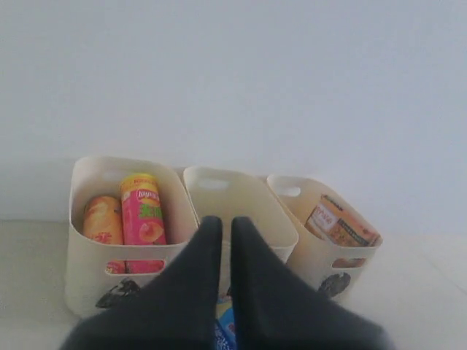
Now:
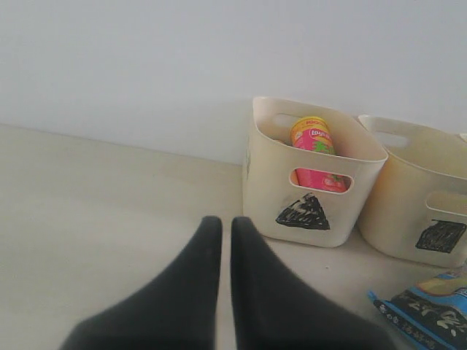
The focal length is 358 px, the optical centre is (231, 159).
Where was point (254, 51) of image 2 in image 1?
[72, 115]
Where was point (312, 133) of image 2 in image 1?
[139, 194]
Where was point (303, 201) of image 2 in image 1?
[121, 285]
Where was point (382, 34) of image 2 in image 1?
[198, 101]
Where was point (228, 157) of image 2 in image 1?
[55, 216]
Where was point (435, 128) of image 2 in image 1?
[249, 173]
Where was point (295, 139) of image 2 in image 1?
[123, 199]
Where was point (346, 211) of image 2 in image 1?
hidden
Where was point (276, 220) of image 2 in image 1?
[96, 305]
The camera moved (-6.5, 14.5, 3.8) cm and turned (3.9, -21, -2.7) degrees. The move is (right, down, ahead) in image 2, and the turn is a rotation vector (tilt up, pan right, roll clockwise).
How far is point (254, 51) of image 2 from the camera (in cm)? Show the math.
Match in image 1: (72, 115)
Lens distortion: small
Without the rotation = (72, 115) rotated by (-3.9, 21, 2.7) degrees = (214, 139)
Shift in y = 139 - 51 = 88 px
Pixels from centre = 139 - 159 = -20 px
Depth = (focal length × move down - pixels from centre × move ahead) / shift = (358 × 14.5 - (-20) × 3.8) / 88 = (5191 - (-76)) / 88 = 5267 / 88 = 59.9 cm
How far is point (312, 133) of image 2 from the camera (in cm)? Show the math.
Match in image 1: (139, 194)
Lens distortion: small
Without the rotation = (139, 194) rotated by (-3.9, 21, 2.7) degrees = (270, 217)
Shift in y = 217 - 133 = 84 px
Pixels from centre = 217 - 159 = 58 px
Depth = (focal length × move down - pixels from centre × move ahead) / shift = (358 × 14.5 - 58 × 3.8) / 84 = (5191 - 220.4) / 84 = 4970.6 / 84 = 59.2 cm
